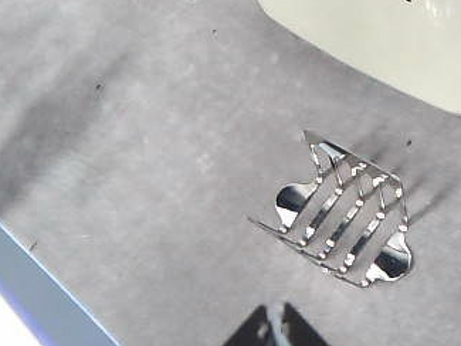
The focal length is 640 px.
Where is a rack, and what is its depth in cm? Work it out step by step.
Location: (345, 214)
Endpoints: (290, 183), (411, 251)
Apparent size = √((411 - 290)² + (251 - 183)²) = 139 px
Physical size ≈ 10.6 cm
Depth = focal length × physical size / apparent size = 640 × 10.6 / 139 = 48.8 cm
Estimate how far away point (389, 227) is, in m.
0.450
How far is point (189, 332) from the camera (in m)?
0.473
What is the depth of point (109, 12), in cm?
62.4
